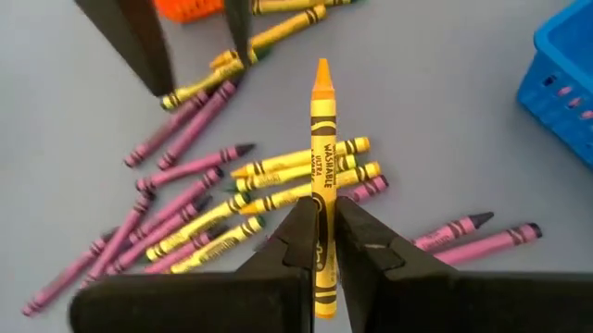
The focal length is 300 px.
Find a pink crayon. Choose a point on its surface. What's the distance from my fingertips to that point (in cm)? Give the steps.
Where the fingertips would meet: pixel (324, 216), depth: about 10.9 cm
Pink crayon: pixel (146, 184), depth: about 21.3 cm
Ahead = object depth - fingertip depth = 21.3 - 10.9 = 10.4 cm
Right of the fingertips: about -11.6 cm
Down from the fingertips: about -0.5 cm
Distance = sqrt(ahead^2 + right^2 + down^2) = sqrt(10.4^2 + (-11.6)^2 + (-0.5)^2) = 15.6 cm
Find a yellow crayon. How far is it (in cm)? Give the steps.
Position in the image: (229, 207)
Edge pixels: (146, 256), (248, 196)
Apparent size = sqrt((248 - 146)^2 + (256 - 196)^2) = 118 px
Actual size: about 8.1 cm
Distance = focal length * actual size / apparent size = 300 * 8.1 / 118 = 20.6 cm
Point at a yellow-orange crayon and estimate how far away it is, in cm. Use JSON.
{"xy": [355, 146], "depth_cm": 18.5}
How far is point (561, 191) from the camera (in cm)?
16.0
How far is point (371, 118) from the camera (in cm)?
19.2
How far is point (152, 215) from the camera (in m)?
0.214
